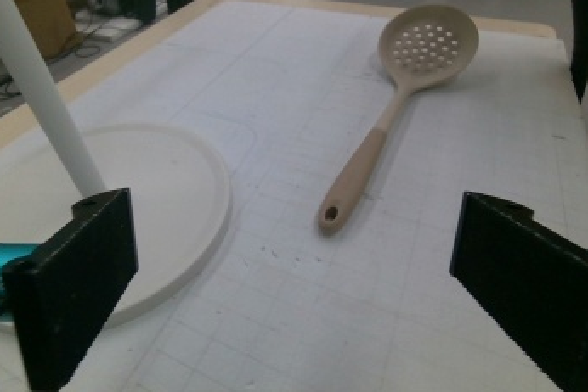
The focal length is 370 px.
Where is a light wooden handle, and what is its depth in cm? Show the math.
Pixel: (342, 196)
Edge pixels: (339, 173), (364, 188)
Size in the image = √((364 - 339)² + (188 - 173)²) = 29 px
Physical size ≈ 2.2 cm
Distance = focal length · physical size / size in the image = 370 · 2.2 / 29 = 28.1 cm
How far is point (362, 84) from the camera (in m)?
0.423
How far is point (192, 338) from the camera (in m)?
0.218
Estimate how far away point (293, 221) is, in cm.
28.0
